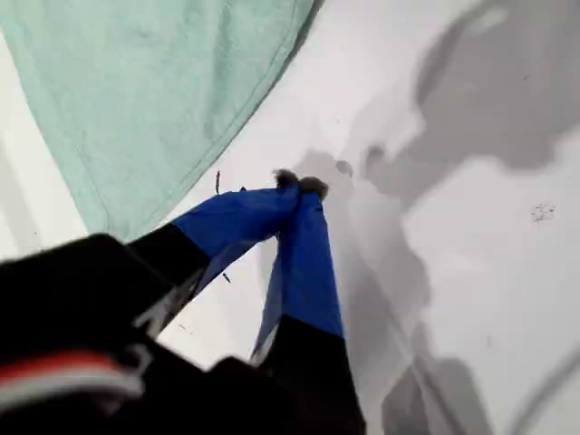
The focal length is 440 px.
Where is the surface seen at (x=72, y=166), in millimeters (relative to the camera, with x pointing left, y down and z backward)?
(143, -34, -299)

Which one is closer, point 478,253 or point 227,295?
point 478,253

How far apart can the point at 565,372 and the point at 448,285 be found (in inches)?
1.92

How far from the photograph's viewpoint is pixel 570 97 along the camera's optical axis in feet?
0.494

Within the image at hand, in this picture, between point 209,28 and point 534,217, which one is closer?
point 534,217

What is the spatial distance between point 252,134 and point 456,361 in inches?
5.38

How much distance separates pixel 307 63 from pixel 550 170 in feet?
0.350

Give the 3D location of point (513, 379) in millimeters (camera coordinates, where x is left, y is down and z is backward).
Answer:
(-86, 62, -171)

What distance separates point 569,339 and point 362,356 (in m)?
0.081

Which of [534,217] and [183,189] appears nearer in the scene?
[534,217]

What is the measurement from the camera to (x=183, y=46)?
234mm

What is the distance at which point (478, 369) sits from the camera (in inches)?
6.97

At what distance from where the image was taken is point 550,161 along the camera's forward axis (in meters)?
0.156

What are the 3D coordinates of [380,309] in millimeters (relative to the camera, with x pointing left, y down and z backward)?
(-41, 40, -195)

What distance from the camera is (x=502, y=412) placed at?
174 mm

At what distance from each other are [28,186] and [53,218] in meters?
0.036

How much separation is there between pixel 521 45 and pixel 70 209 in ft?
0.919

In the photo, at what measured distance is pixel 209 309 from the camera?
0.247m

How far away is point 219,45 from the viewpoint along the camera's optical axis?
22.2 cm

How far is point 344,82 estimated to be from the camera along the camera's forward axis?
0.626ft

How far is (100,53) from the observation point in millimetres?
268
